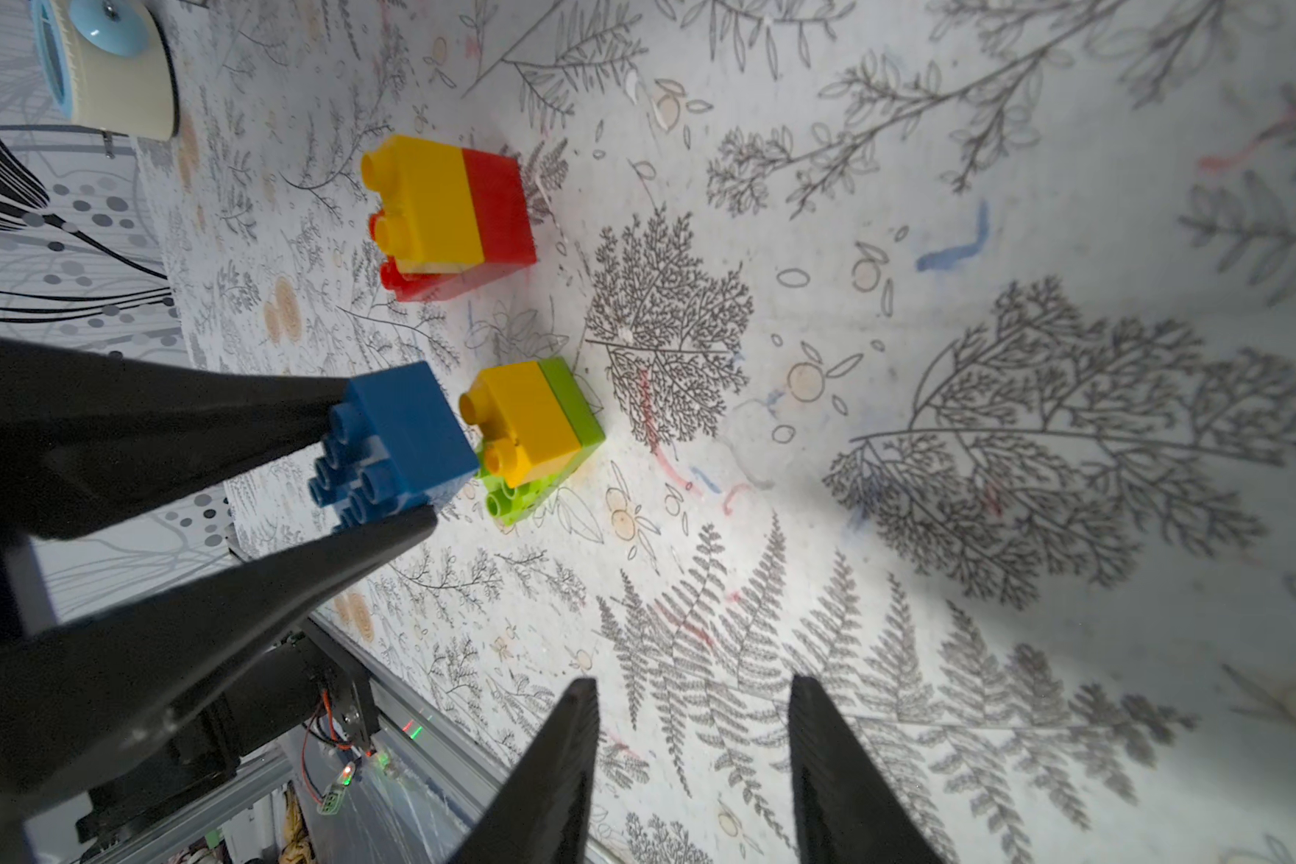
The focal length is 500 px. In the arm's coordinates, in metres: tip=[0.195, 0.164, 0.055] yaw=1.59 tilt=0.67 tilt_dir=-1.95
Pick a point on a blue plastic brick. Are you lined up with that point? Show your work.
Blue plastic brick: at (397, 461)
Spot straight below the gripper: (797, 595)
Offset right in the picture: about -0.077 m
Offset up in the picture: about 0.035 m
Picture right, in the arm's axes = (cos(yaw), sin(yaw)) = (cos(1.59), sin(1.59)) = (-0.019, 1.000)
Picture up, in the arm's axes = (-sin(yaw), cos(yaw)) = (-1.000, -0.019)
Move = offset right * picture right + offset up * picture up = -0.077 * (-0.019, 1.000) + 0.035 * (-1.000, -0.019) = (-0.034, -0.078) m
New position = tip + move = (0.195, 0.164) + (-0.034, -0.078) = (0.161, 0.086) m
Length of the move = sqrt((-0.034)^2 + (-0.078)^2) = 0.085 m
Lined up (within 0.02 m)? 0.085 >= 0.02, so no
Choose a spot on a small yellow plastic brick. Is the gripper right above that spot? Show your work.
Small yellow plastic brick: at (510, 405)
Spot straight below the gripper: (797, 595)
Offset right in the picture: about -0.081 m
Offset up in the picture: about 0.043 m
Picture right, in the arm's axes = (cos(yaw), sin(yaw)) = (cos(1.59), sin(1.59)) = (-0.019, 1.000)
Picture up, in the arm's axes = (-sin(yaw), cos(yaw)) = (-1.000, -0.019)
Move = offset right * picture right + offset up * picture up = -0.081 * (-0.019, 1.000) + 0.043 * (-1.000, -0.019) = (-0.041, -0.082) m
New position = tip + move = (0.195, 0.164) + (-0.041, -0.082) = (0.154, 0.082) m
Length of the move = sqrt((-0.041)^2 + (-0.082)^2) = 0.092 m
Lined up (within 0.02 m)? 0.092 >= 0.02, so no
